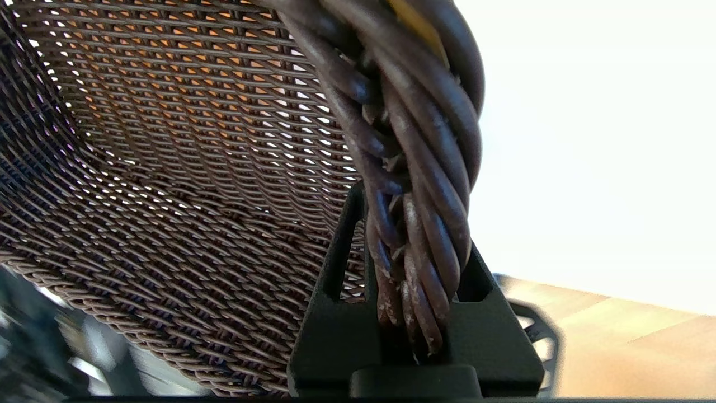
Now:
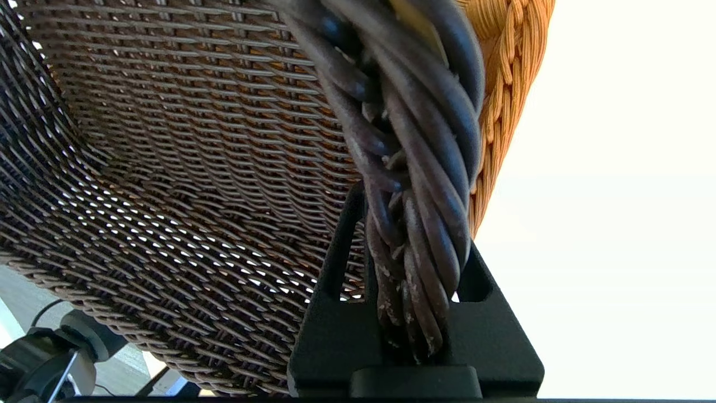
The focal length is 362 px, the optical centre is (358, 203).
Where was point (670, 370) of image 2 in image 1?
[495, 222]
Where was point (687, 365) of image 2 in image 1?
[503, 214]
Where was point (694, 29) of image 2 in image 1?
out of view
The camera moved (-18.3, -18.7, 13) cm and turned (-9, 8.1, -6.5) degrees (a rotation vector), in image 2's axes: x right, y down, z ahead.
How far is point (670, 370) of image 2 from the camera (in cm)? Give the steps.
Same point in image 1: (495, 222)
Lens distortion: small
Without the rotation = (495, 222) rotated by (9, -8.1, 6.5) degrees = (440, 177)
Shift in x = 440 - 670 = -230 px
Pixels from centre = 440 - 358 = 82 px
Depth = (focal length * move right - pixels from centre * move ahead) / shift = (362 * (-18.3) - 82 * 13) / (-230) = (-6624.6 - 1066) / (-230) = -7690.6 / (-230) = 33.4 cm
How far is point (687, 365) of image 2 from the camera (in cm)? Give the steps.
Same point in image 1: (503, 214)
Lens distortion: small
Without the rotation = (503, 214) rotated by (9, -8.1, 6.5) degrees = (448, 171)
Shift in x = 448 - 687 = -239 px
Pixels from centre = 448 - 358 = 90 px
Depth = (focal length * move right - pixels from centre * move ahead) / shift = (362 * (-18.3) - 90 * 13) / (-239) = (-6624.6 - 1170) / (-239) = -7794.6 / (-239) = 32.6 cm
